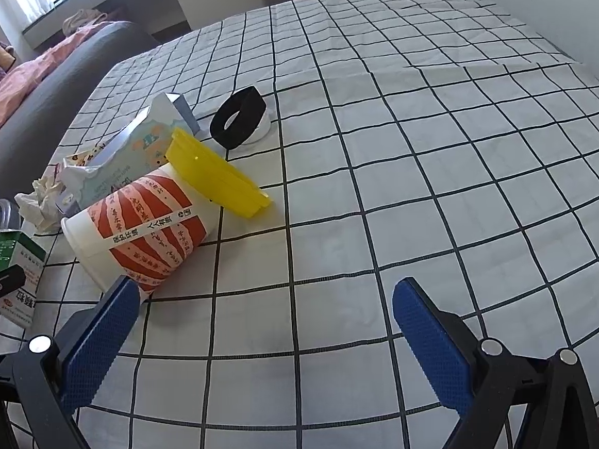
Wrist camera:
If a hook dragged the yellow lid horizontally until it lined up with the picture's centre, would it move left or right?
right
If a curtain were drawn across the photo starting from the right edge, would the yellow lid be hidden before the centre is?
no
